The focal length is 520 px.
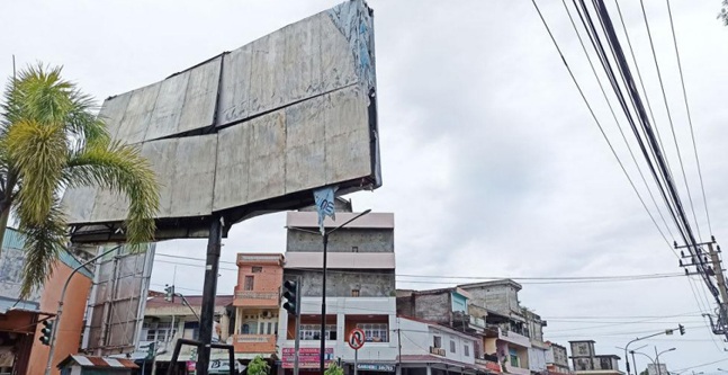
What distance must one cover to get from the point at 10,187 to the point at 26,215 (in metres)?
0.78

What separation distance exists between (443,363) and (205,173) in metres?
26.2

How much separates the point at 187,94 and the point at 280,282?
2495cm

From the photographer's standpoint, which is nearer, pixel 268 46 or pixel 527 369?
pixel 268 46

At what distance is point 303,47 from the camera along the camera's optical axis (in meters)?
13.1

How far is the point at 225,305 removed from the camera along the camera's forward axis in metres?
37.5

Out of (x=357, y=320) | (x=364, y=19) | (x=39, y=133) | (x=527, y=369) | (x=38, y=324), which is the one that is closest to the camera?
(x=39, y=133)

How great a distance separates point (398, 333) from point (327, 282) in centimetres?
721

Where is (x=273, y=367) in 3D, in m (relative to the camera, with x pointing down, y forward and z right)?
(11.85, 34.34, -5.93)

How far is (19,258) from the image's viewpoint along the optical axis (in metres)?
15.6

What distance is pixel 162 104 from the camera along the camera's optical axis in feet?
48.6

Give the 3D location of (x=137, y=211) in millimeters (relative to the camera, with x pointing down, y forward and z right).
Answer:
(431, 9523, -4128)

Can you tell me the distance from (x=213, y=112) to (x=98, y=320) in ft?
46.6

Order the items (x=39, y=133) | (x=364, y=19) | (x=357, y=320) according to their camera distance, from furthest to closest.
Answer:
(x=357, y=320) → (x=364, y=19) → (x=39, y=133)

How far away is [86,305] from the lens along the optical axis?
23016 mm

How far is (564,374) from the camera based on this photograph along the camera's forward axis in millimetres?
58156

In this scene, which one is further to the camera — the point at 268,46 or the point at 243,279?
the point at 243,279

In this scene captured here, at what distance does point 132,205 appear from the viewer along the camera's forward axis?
954cm

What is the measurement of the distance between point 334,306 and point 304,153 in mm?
25746

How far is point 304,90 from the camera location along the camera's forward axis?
12.7m

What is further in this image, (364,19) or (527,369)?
(527,369)

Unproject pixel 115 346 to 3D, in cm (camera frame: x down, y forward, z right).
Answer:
(670, 2203, -1050)

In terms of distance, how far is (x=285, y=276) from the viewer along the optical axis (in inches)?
1511
